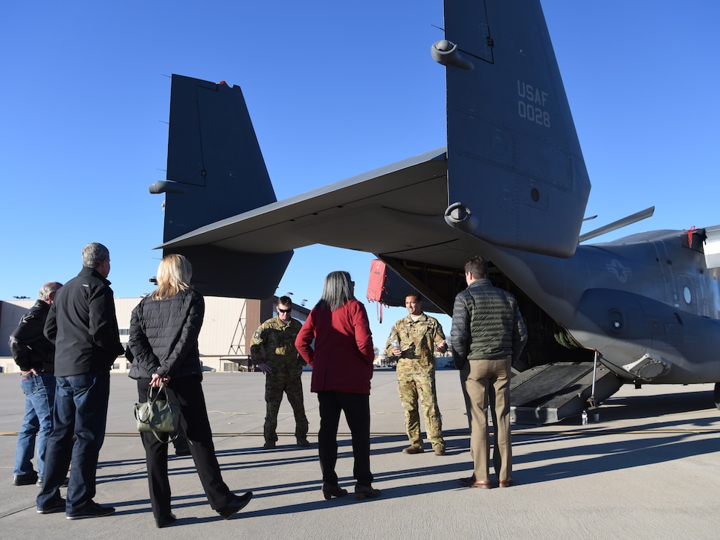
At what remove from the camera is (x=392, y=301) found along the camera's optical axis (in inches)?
425

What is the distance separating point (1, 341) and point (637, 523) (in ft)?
192

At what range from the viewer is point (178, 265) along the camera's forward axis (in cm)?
404

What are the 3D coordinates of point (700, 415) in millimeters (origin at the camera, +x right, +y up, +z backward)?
(5632, -2406, -9279)

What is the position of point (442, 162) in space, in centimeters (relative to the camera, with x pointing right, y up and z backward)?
(73, 96, -503)

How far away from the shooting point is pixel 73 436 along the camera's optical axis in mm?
4218

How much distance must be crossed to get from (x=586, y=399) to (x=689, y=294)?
11.9 feet

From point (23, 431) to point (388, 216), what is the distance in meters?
4.15

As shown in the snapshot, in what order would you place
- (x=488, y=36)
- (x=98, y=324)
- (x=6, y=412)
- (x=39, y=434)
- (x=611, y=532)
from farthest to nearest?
(x=6, y=412) > (x=488, y=36) > (x=39, y=434) > (x=98, y=324) > (x=611, y=532)

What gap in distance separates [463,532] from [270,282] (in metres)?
5.70

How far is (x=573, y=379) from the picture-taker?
876 centimetres

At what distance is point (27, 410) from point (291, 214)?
3.11m

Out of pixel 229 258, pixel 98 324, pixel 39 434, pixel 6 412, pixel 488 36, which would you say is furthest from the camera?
pixel 6 412

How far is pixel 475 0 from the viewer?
5.57 metres

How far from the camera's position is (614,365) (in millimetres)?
8758

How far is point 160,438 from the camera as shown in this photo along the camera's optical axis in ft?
11.9

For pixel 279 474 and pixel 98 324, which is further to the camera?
pixel 279 474

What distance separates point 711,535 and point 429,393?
3.10 m

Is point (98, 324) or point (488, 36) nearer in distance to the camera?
point (98, 324)

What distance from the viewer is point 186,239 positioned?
717cm

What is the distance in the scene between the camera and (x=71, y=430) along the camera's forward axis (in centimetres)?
418

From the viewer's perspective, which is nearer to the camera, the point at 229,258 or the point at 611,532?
the point at 611,532

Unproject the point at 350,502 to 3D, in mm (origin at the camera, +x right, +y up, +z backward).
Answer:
(-67, -1696, -4131)
